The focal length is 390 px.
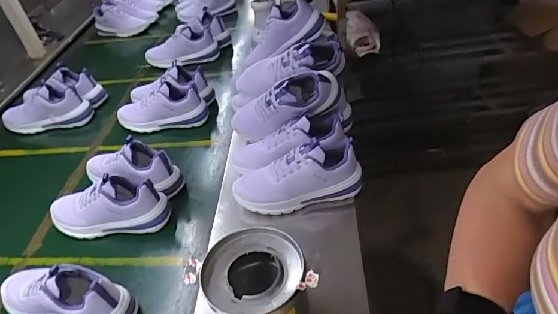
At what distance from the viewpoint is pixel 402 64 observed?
136.7cm

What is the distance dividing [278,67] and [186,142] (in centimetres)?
33.1

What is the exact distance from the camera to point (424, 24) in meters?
1.377

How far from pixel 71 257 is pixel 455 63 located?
1293 millimetres

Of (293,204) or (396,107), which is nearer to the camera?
(293,204)

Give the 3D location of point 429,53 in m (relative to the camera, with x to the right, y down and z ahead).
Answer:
(0.546, -0.375, 1.416)

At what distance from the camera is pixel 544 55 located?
1.268 meters

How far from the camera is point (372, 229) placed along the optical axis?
1482 mm

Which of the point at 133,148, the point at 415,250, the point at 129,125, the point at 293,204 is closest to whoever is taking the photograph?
the point at 293,204

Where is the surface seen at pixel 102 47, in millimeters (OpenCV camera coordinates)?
(-705, -435, 1555)

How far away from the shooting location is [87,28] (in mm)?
1537

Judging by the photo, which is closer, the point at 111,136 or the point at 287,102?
the point at 287,102

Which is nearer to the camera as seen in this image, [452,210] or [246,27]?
[452,210]

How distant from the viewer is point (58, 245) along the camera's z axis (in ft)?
2.541

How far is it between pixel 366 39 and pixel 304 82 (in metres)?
0.624

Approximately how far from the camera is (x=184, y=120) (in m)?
1.015

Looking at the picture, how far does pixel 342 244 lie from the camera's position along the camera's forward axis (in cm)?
71.7

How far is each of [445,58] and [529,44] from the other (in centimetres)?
25.3

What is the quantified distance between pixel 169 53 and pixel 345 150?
80.6cm

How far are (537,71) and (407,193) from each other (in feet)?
2.044

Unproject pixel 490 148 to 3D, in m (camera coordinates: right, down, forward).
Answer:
(0.882, -0.036, 1.626)

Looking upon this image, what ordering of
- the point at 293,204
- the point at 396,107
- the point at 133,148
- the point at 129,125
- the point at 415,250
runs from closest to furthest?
the point at 293,204 → the point at 133,148 → the point at 129,125 → the point at 415,250 → the point at 396,107

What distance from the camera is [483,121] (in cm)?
159.7
